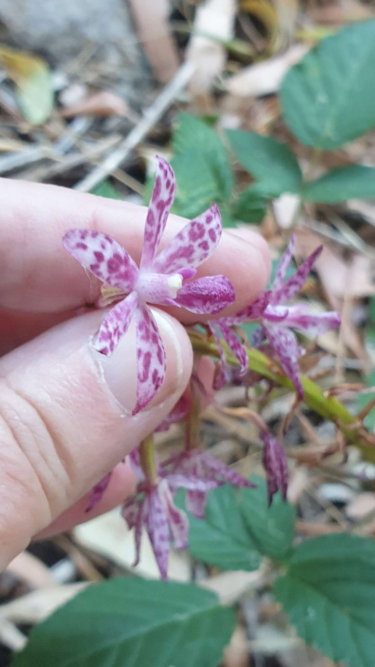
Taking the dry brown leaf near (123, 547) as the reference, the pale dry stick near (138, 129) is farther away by 5cm.
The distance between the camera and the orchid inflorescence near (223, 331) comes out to 14cm.
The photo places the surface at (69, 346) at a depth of 14cm.
